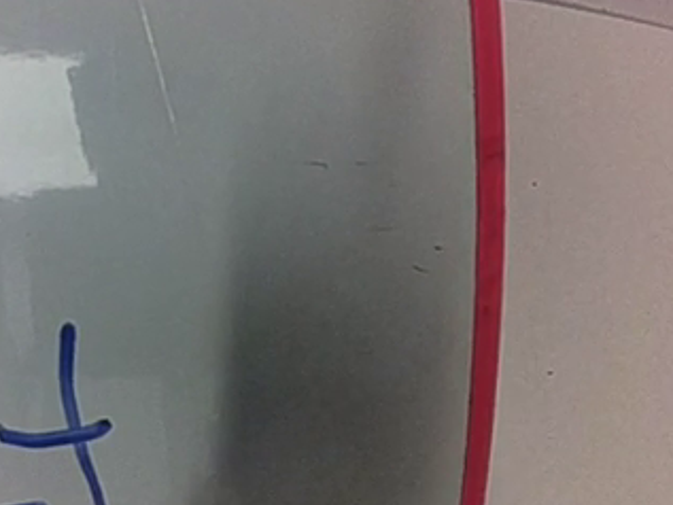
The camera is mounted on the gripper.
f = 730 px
Which lies at the greater depth: pixel (24, 474) or pixel (612, 427)?
=> Pixel (612, 427), I'd say.
Based on this photo, what's the distance between pixel (487, 73) and pixel (612, 427)? In cm, please.
=> Approximately 18.4 centimetres.
distance camera pixel (444, 94)
In cm, please.
=> It's roughly 13.1 centimetres from the lens.
distance from camera to pixel (580, 310)? In cm, please.
=> I'd estimate 29.7 centimetres.
how about pixel (425, 143), is it farther than 20 centimetres from the camera
=> no
